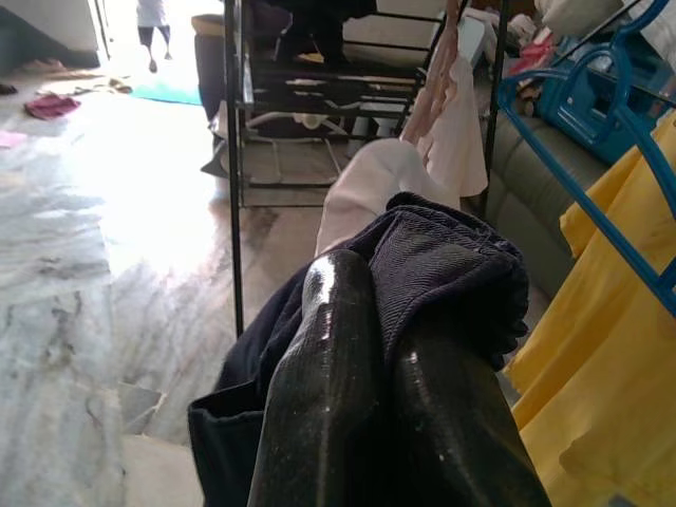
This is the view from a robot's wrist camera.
Operator: How much farther from the camera is the surface at column 619, row 41 than the surface at column 482, row 296?
(a) 10 inches
(b) 18 inches
Robot: (a) 10 inches
Operator: Given 69 inches, is the surface at column 13, row 362 nearer the camera than that?
(a) No
(b) Yes
Robot: (b) Yes
Operator: What is the distance between the camera and the surface at column 513, row 292?
(a) 3 inches
(b) 2 inches
Robot: (a) 3 inches
Operator: Figure out whether the surface at column 211, row 344 or the surface at column 33, row 470 is nearer the camera.
(a) the surface at column 33, row 470
(b) the surface at column 211, row 344
Robot: (a) the surface at column 33, row 470
Operator: i need the depth for the surface at column 54, row 270
(a) 46 inches
(b) 150 inches
(c) 68 inches
(d) 101 inches
Robot: (a) 46 inches
